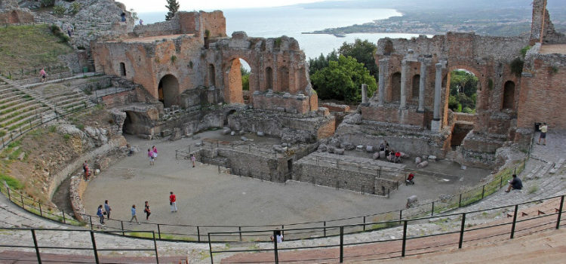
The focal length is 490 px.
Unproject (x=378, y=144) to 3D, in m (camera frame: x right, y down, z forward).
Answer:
(4.87, 0.64, 24.80)

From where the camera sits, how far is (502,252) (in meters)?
9.96

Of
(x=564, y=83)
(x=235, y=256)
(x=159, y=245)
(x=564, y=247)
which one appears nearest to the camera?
(x=564, y=247)

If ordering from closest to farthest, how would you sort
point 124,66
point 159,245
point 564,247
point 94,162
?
point 564,247
point 159,245
point 94,162
point 124,66

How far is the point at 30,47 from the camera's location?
32.6 metres

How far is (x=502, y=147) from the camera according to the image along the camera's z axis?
2067 cm

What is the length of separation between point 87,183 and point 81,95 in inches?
325

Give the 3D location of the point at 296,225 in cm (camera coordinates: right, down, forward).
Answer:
(48, 339, 1755)

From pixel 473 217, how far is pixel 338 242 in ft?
12.6

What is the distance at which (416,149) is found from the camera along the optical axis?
78.2 feet

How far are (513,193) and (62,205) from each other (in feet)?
55.1

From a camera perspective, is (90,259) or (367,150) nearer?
(90,259)

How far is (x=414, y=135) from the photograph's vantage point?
79.5ft

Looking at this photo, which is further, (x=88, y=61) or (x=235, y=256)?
(x=88, y=61)

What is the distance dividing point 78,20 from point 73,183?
23.5m

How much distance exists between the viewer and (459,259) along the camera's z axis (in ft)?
32.5

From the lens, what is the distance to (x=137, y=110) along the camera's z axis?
2877 cm

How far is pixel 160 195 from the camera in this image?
20797 mm

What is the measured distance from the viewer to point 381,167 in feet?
73.6

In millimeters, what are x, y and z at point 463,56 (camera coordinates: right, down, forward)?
(8573, -3562, 23047)

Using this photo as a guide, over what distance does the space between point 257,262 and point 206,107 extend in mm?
21834

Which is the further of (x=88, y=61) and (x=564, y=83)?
(x=88, y=61)

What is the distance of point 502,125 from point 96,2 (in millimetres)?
35000
